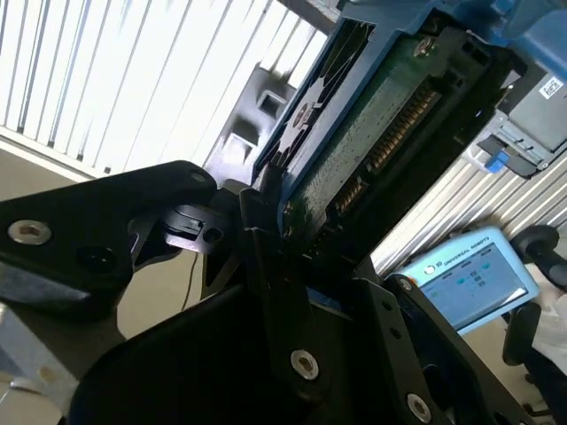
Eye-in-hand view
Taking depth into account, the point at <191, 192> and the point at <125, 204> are 2.2 centimeters apart.
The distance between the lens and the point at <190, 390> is 6.1 centimeters.
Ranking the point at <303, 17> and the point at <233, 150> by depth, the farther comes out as the point at <233, 150>.
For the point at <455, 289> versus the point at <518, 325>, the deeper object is the point at <518, 325>.
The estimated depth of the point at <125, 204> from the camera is 8.5 centimeters.
